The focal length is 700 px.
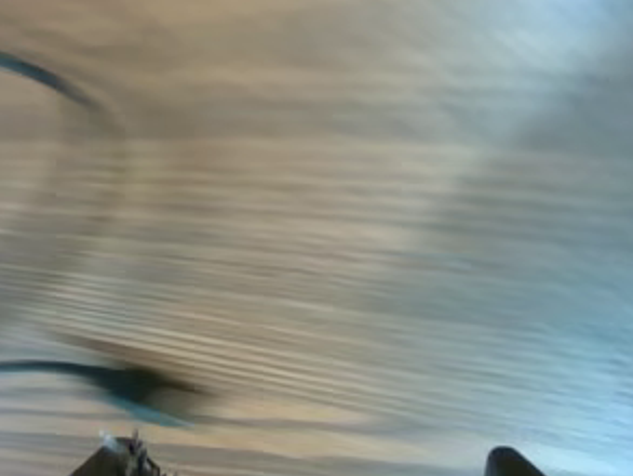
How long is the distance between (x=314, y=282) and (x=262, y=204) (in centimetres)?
2.4

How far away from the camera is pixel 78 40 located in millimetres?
192

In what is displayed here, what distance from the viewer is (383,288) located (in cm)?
17.3

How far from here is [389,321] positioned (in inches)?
6.93

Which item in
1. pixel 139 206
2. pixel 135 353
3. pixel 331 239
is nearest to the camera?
pixel 331 239

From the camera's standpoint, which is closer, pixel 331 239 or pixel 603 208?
pixel 603 208

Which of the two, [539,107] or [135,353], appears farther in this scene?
[135,353]

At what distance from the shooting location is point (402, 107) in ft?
0.502

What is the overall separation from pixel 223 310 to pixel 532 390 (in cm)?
8.8

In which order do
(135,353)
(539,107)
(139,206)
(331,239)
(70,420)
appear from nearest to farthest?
1. (539,107)
2. (331,239)
3. (139,206)
4. (135,353)
5. (70,420)

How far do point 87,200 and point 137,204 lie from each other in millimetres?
20

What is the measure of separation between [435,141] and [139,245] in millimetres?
101

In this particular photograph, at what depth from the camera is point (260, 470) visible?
22.2 cm

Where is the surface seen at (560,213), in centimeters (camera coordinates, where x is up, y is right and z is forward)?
(0.5, 5.1, 14.5)

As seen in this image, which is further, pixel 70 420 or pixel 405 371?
pixel 70 420

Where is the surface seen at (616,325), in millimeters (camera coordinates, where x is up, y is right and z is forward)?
(-19, 64, 147)

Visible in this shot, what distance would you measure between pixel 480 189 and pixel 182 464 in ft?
0.488

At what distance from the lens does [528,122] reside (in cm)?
14.1

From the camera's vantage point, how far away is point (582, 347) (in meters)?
0.153

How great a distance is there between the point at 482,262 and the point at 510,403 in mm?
37

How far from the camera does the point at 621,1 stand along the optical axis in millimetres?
124

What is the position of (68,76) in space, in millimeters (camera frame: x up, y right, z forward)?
(46, -71, 199)

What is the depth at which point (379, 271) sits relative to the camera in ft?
0.565
